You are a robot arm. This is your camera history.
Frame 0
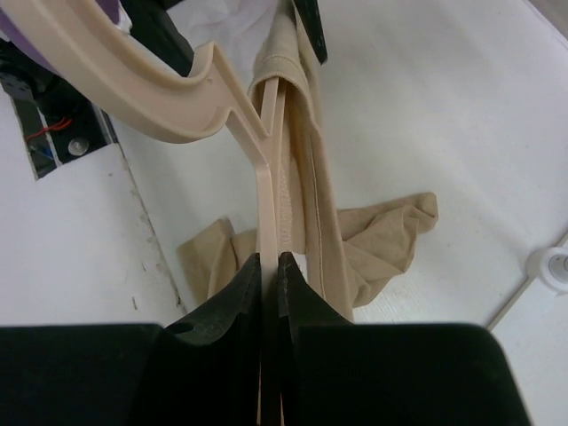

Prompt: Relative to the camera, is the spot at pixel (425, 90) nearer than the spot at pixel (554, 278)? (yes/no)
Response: No.

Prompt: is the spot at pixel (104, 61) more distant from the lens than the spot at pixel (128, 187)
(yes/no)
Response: No.

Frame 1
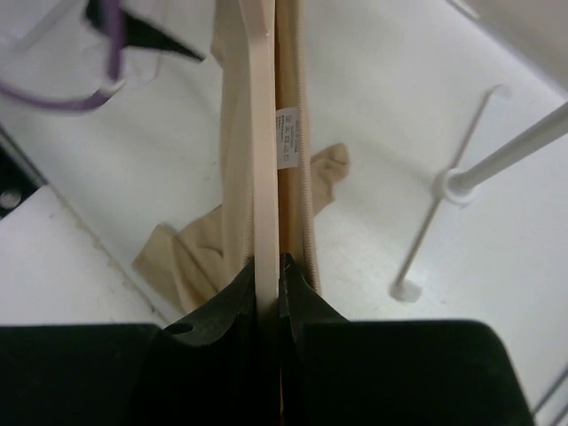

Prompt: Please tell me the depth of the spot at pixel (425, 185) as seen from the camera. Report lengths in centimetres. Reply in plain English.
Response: Roughly 54.1 centimetres.

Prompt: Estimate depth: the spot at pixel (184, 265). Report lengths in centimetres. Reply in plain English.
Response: I'd say 49.7 centimetres.

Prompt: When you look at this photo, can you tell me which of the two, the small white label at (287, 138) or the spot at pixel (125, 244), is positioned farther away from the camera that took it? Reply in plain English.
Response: The spot at pixel (125, 244), I'd say.

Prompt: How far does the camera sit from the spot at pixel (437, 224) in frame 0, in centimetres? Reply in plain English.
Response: Maybe 47.6 centimetres.

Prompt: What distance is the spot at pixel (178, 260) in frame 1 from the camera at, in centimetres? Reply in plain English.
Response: 49.8 centimetres, roughly.

